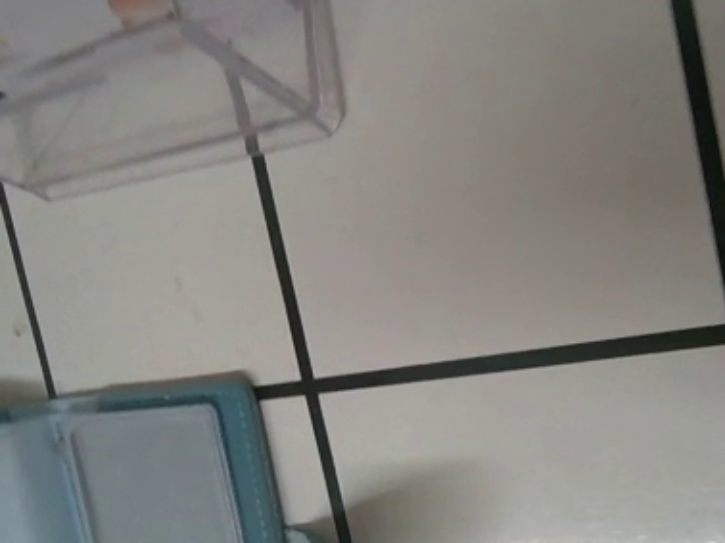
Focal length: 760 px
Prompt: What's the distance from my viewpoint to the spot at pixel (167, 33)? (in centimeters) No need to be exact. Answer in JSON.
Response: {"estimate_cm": 18}

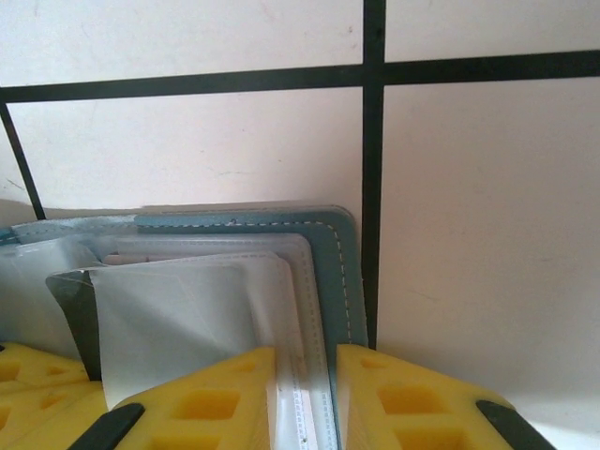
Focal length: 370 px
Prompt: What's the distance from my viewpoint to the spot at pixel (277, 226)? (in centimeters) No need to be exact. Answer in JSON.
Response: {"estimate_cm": 8}

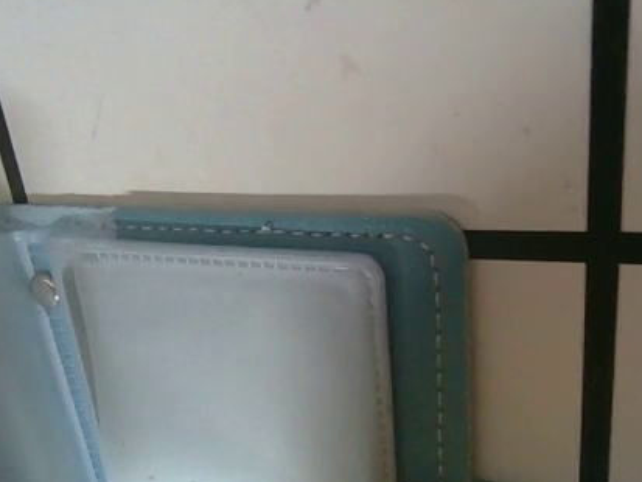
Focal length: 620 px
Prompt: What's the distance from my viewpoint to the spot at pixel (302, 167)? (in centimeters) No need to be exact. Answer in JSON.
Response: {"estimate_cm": 9}

